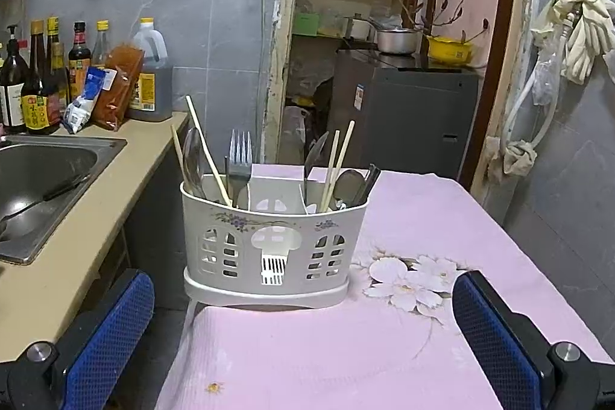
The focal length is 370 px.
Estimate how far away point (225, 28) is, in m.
0.88
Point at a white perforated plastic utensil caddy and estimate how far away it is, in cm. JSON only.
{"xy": [277, 255], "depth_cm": 35.4}
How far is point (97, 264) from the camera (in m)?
0.40
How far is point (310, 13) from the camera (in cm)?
201.3
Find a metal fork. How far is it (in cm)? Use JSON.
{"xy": [240, 147], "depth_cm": 40.0}
